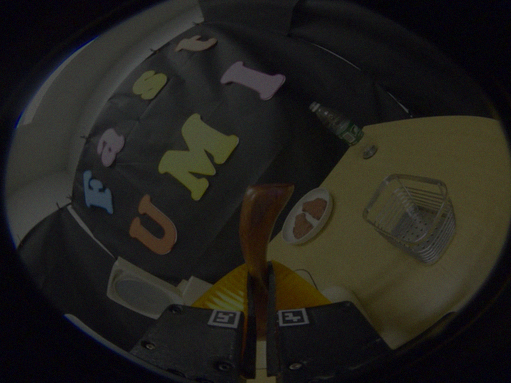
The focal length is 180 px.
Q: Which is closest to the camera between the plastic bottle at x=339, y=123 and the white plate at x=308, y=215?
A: the plastic bottle
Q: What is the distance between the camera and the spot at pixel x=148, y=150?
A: approx. 0.704 m
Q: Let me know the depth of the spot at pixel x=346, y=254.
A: approx. 0.282 m
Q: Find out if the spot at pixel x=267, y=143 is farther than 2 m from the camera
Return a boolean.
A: false
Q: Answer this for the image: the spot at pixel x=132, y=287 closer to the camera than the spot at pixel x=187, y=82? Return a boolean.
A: true
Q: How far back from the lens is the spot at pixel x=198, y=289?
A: approx. 0.581 m
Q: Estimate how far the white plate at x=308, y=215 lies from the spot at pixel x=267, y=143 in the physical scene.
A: approx. 0.352 m
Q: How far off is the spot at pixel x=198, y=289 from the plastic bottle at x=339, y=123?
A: approx. 0.835 m
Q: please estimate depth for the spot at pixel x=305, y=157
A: approx. 0.656 m
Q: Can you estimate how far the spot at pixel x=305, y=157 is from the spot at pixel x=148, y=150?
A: approx. 0.736 m
